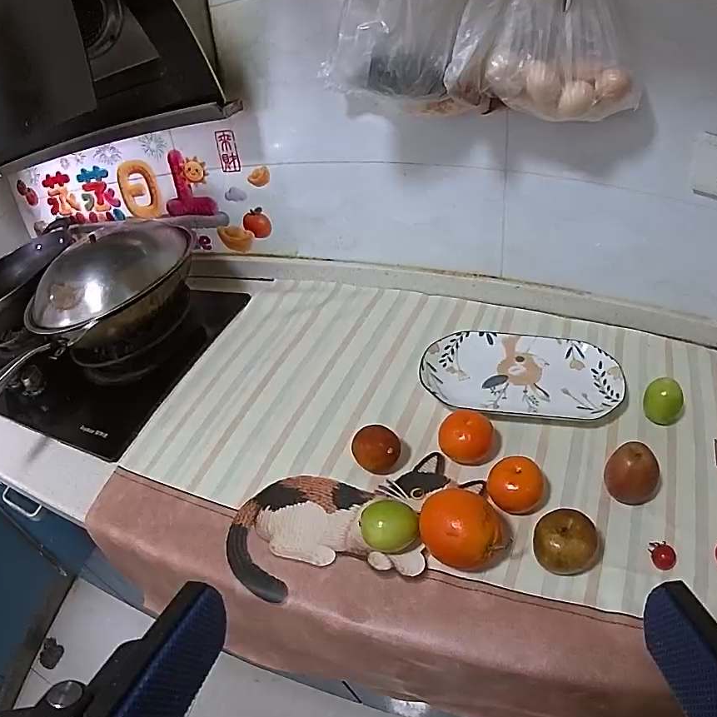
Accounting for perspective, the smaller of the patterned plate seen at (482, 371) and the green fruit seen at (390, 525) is the green fruit.
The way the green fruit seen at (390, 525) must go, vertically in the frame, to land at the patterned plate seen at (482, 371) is up.
